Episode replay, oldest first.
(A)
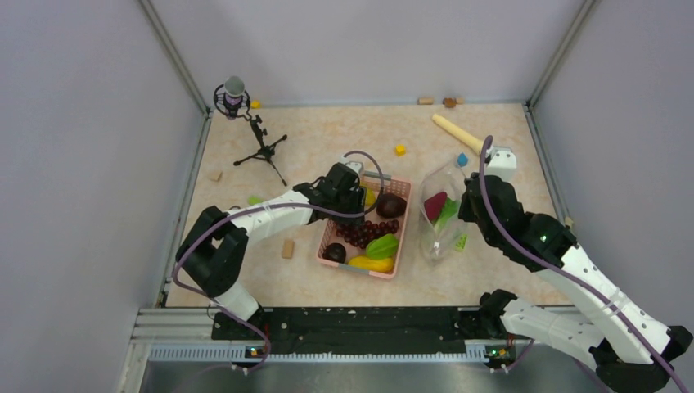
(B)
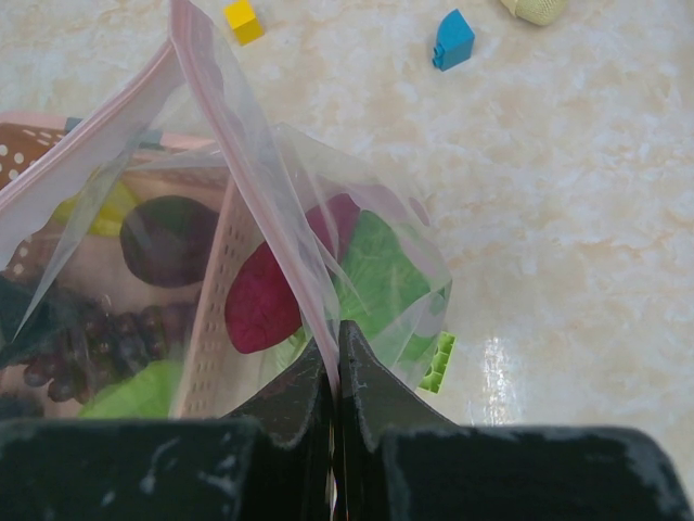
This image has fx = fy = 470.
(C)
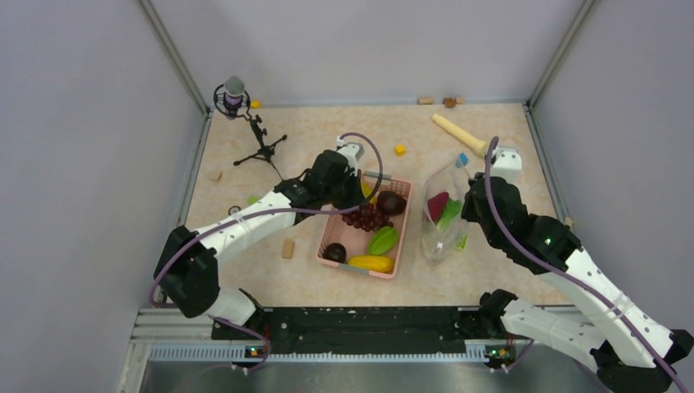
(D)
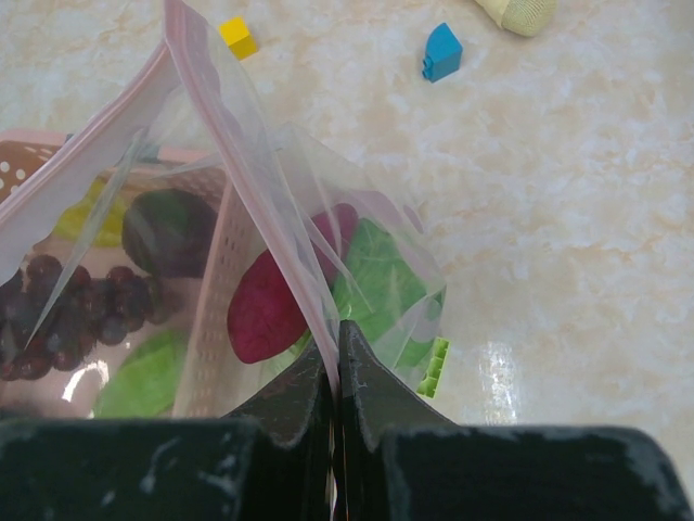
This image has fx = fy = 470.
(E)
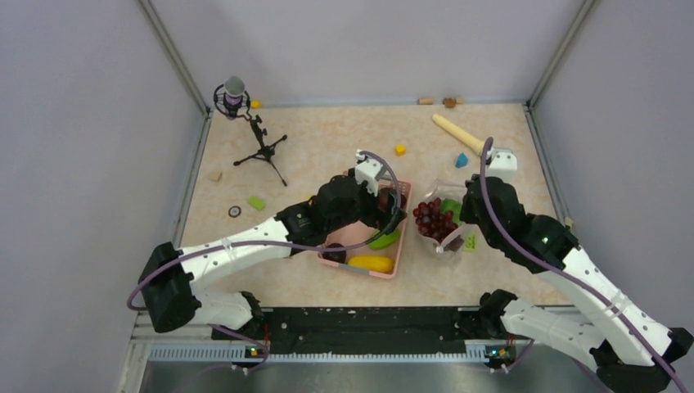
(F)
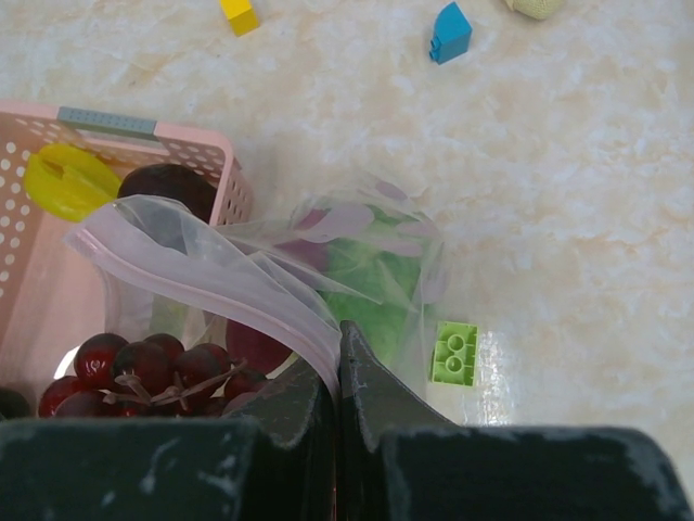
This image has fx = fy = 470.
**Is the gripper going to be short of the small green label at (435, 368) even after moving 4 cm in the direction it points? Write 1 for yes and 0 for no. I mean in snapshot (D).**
1

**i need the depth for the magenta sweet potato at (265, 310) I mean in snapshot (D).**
About 26.2 cm.

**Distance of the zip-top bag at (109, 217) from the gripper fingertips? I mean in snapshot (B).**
About 30.3 cm.

